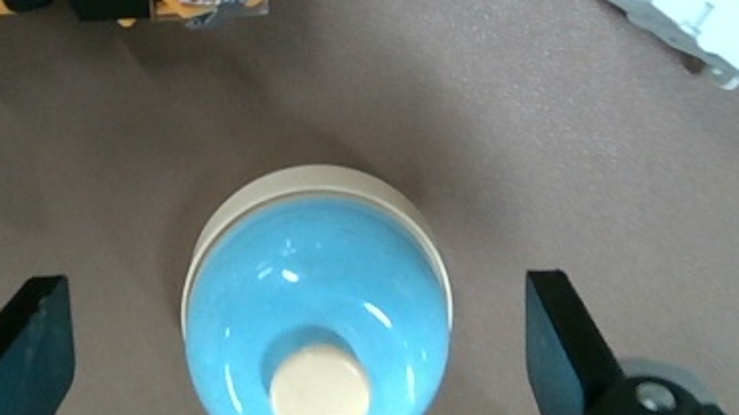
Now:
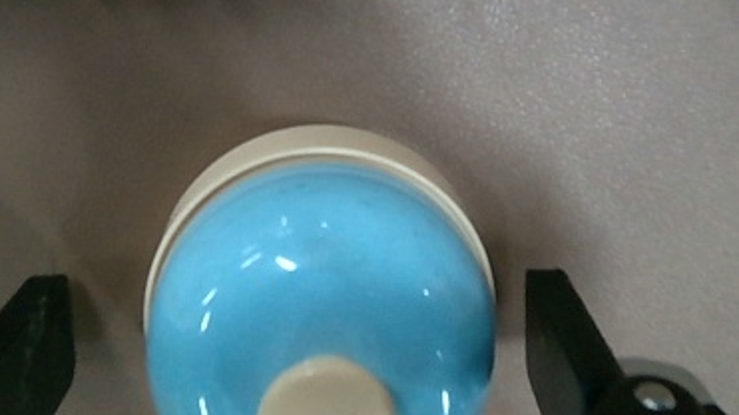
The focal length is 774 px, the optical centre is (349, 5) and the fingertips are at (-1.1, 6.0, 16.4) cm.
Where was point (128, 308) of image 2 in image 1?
[169, 309]
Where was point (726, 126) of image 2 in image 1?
[634, 162]
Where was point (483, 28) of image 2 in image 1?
[441, 89]
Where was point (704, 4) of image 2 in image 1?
[616, 67]
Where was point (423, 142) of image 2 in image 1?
[396, 176]
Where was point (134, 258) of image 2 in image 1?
[173, 270]
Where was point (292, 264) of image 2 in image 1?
[295, 276]
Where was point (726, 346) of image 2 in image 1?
[638, 333]
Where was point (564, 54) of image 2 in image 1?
[506, 108]
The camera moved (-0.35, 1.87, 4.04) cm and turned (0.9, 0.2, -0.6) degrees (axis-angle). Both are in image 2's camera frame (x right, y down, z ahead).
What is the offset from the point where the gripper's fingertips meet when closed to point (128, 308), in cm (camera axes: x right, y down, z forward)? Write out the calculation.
In image 1: (169, 309)
Lens distortion: small
With the camera's turn undone = (169, 309) rotated by (-0.9, -0.2, 0.6) degrees = (162, 321)
Disparity in x = 162 - 128 = 34 px
Pixels from centre = 162 - 349 = -187 px
Depth = (focal length * move right - pixels from centre * move ahead) / disparity = (774 * (-0.35) - (-187) * 4.04) / 34 = (-270.9 - (-755.48)) / 34 = 484.58 / 34 = 14.3 cm
Right of the camera = (x - centre x) * depth / focal length = (128 - 349) * 14.3 / 774 = -4.1 cm
Down from the camera = (y - centre y) * depth / focal length = (308 - 5) * 14.3 / 774 = 5.6 cm
From the fingertips = (right, down, depth) - fingertips = (-4.1, 5.6, 14.3) - (-1.1, 6.0, 16.4) = (-3.0, -0.4, -2.1) cm
Would the fingertips close on that exact spot? maybe
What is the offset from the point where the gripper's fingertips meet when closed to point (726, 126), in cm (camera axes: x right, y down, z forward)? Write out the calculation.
In image 1: (634, 162)
Lens distortion: small
With the camera's turn undone = (634, 162) rotated by (-0.9, -0.2, 0.6) degrees = (630, 177)
Disparity in x = 630 - 726 = -96 px
Pixels from centre = 630 - 349 = 281 px
Depth = (focal length * move right - pixels from centre * move ahead) / disparity = (774 * (-0.35) - 281 * 4.04) / (-96) = (-270.9 - 1135.24) / (-96) = -1406.14 / (-96) = 14.6 cm
Right of the camera = (x - centre x) * depth / focal length = (726 - 349) * 14.6 / 774 = 7.1 cm
Down from the camera = (y - centre y) * depth / focal length = (126 - 5) * 14.6 / 774 = 2.3 cm
From the fingertips = (right, down, depth) - fingertips = (7.1, 2.3, 14.6) - (-1.1, 6.0, 16.4) = (8.2, -3.7, -1.8) cm
Would the fingertips close on that exact spot? no
